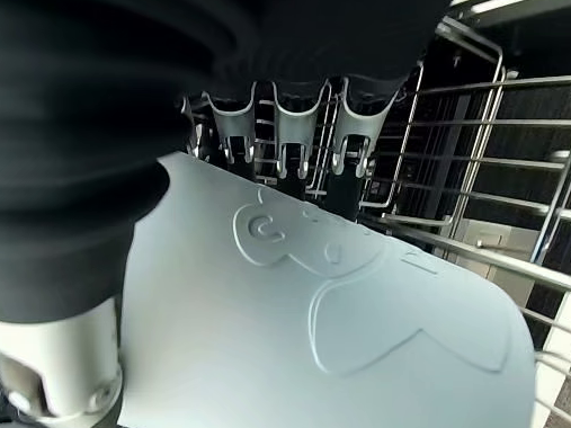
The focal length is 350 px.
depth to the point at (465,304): 15.0 cm
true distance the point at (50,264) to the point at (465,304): 14.8 cm
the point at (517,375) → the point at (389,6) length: 14.9 cm
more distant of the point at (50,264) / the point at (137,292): the point at (137,292)
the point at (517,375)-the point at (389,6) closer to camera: the point at (389,6)
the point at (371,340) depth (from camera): 12.9 cm
